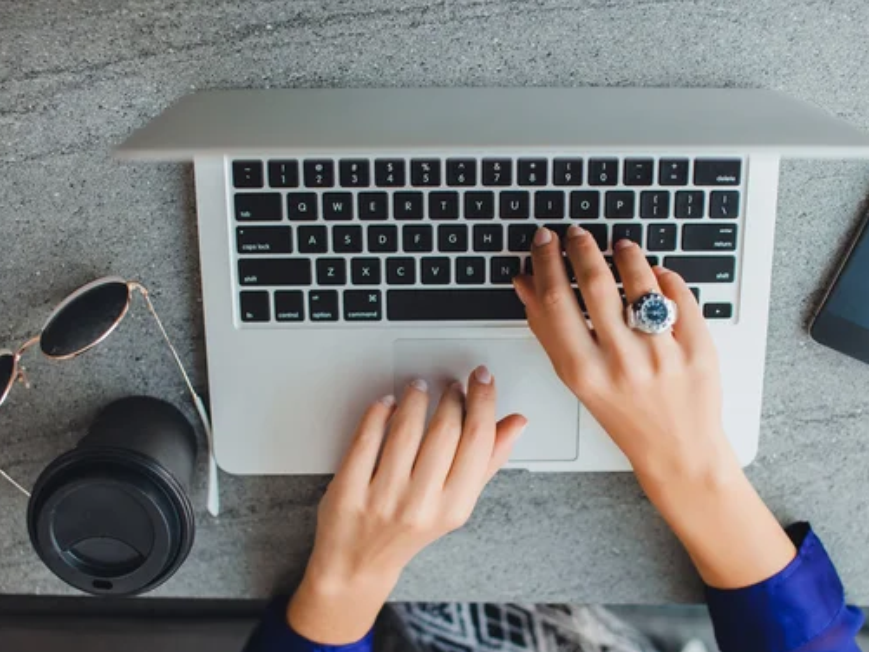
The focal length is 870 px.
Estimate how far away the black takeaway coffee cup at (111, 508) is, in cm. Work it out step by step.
Endpoints: (124, 396), (124, 596)
Real size: about 14.0 cm
Apparent size = 596 - 396 = 200 px
Distance = focal length * real size / apparent size = 870 * 14.0 / 200 = 60.9 cm
